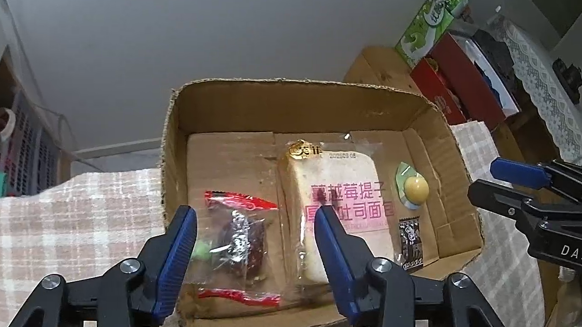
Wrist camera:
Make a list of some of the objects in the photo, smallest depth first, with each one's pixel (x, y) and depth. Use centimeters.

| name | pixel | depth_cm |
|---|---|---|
| red clear snack package | [228, 260] | 17.1 |
| packaged sliced bread | [345, 177] | 20.9 |
| small black packet | [410, 259] | 21.0 |
| red box | [474, 93] | 59.6 |
| red box | [429, 83] | 71.7 |
| cardboard box | [379, 66] | 77.9 |

